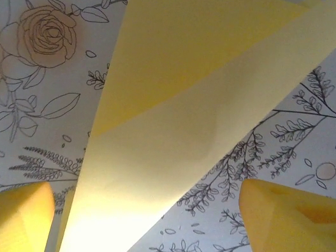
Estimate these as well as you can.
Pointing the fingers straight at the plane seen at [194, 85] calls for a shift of 2 cm to the right and 3 cm up.
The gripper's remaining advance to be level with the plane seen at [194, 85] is 3 cm.
